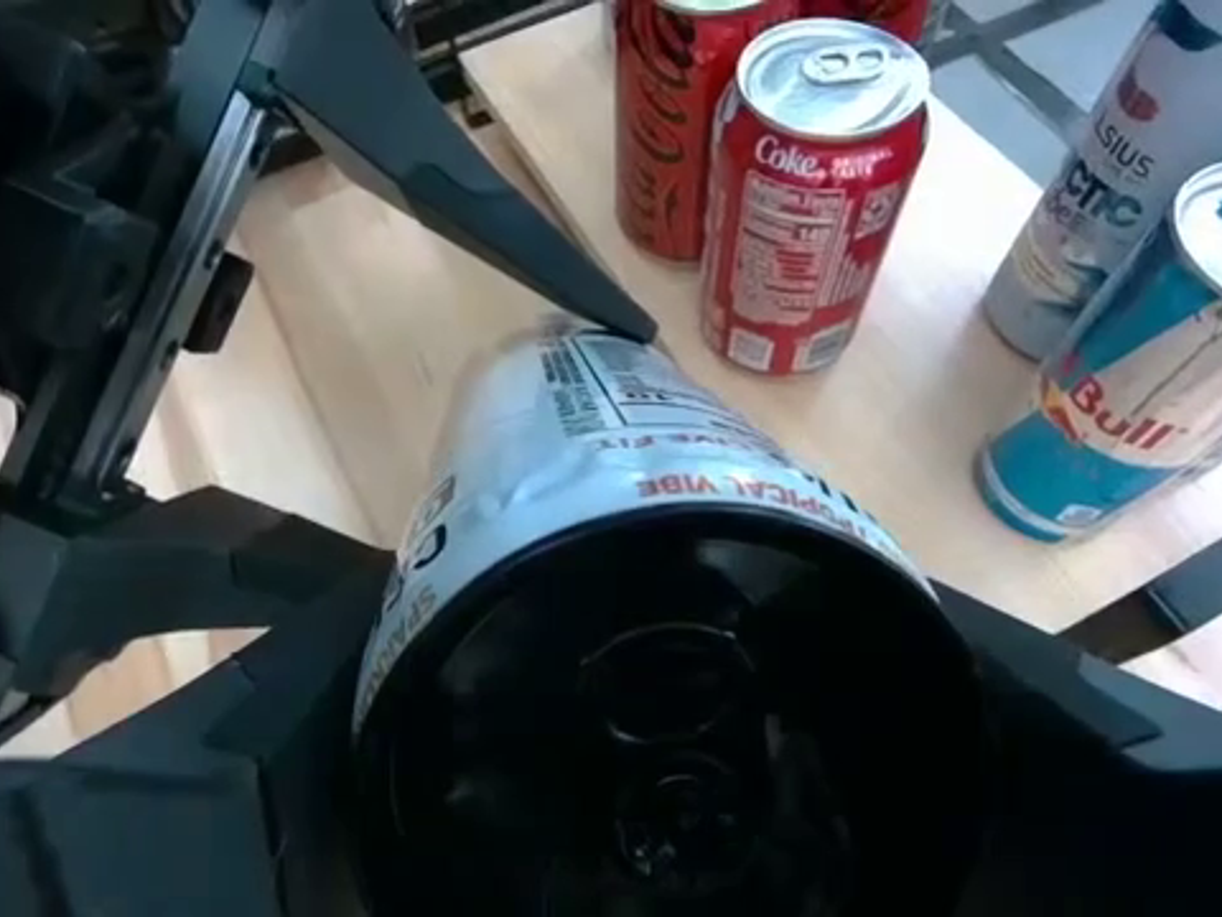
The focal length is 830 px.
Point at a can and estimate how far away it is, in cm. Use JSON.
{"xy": [821, 118], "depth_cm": 23.8}
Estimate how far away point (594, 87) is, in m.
0.43
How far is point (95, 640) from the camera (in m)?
0.14
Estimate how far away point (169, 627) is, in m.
0.14
